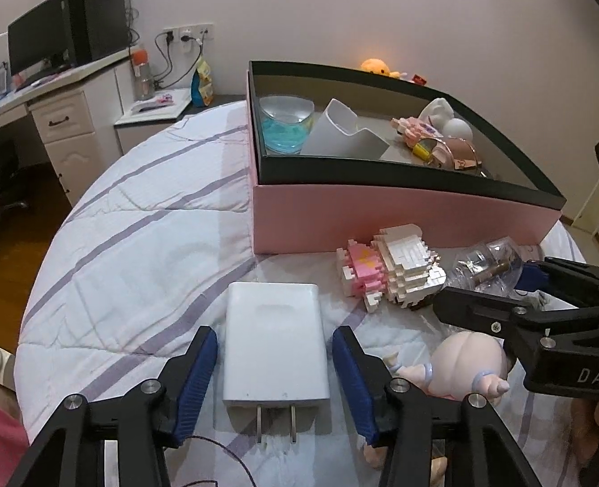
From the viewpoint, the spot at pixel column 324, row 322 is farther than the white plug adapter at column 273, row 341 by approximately 0.030 m.
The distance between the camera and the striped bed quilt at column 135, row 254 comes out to 0.134 m.
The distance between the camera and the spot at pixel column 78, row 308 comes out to 0.105 m.
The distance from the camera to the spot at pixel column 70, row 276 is 0.116 m.
